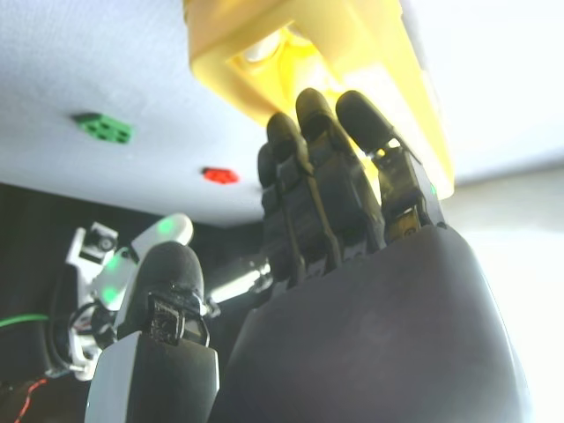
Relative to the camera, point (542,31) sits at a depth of 17 centimetres.
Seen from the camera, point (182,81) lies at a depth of 22 centimetres.
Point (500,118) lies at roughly 27 centimetres from the camera.
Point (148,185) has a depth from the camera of 46 centimetres.
